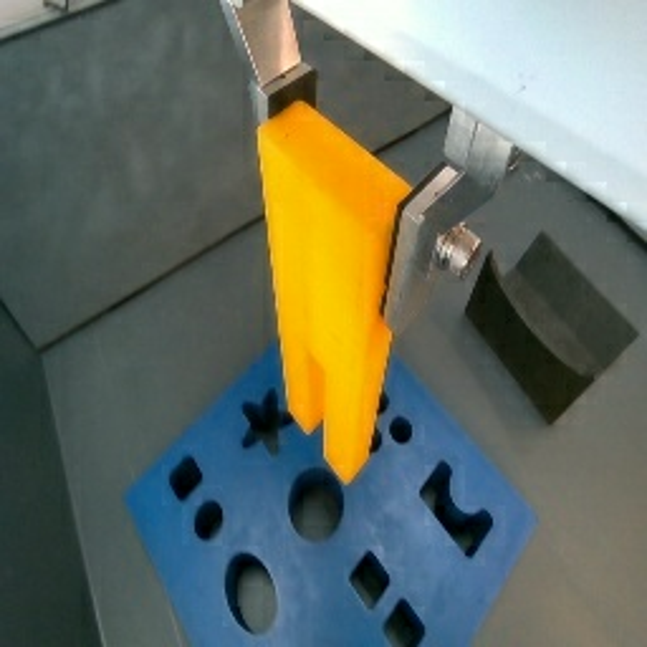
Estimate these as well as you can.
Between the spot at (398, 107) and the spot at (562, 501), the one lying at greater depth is the spot at (398, 107).
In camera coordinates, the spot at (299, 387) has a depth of 9 inches.
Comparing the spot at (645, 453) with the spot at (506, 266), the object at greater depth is the spot at (506, 266).
